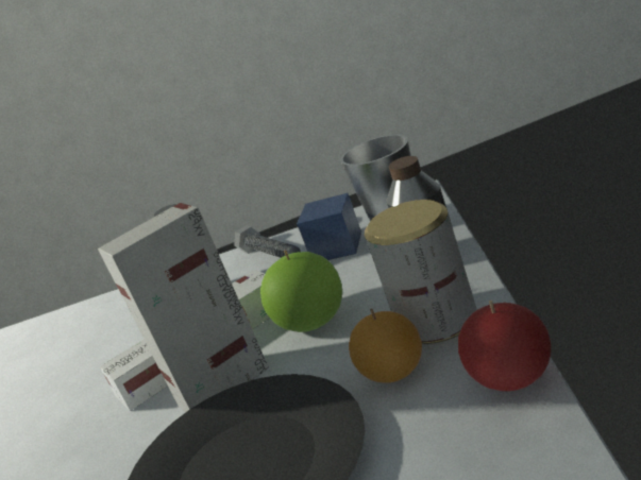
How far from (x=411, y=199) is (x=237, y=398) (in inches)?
10.13

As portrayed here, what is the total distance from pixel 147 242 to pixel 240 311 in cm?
11.6

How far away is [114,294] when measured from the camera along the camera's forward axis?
1.006m

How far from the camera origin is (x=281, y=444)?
599mm

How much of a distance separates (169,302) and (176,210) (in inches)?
3.19

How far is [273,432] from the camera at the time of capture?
0.615m

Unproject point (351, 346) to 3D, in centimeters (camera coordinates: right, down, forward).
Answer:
(2.5, 8.9, 62.0)

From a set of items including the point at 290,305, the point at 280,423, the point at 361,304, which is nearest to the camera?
the point at 280,423

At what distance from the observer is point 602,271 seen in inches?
81.78

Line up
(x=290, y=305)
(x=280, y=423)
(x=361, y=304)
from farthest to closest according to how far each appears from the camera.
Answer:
(x=361, y=304)
(x=290, y=305)
(x=280, y=423)

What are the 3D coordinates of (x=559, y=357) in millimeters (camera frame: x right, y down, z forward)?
(574, 282, 1816)

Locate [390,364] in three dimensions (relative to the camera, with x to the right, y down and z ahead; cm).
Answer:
(5.6, 10.0, 60.1)

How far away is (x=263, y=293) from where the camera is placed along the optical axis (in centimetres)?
73.0

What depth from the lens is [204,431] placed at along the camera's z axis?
2.104 ft

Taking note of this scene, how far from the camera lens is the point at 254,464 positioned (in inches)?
23.11

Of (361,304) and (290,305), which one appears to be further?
(361,304)

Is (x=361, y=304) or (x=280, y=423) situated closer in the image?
(x=280, y=423)

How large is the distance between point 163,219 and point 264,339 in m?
0.188

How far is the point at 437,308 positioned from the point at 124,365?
0.314m

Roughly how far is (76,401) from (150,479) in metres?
0.216

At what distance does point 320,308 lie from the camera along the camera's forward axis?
71.2cm

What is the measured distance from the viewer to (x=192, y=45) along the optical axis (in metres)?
2.853
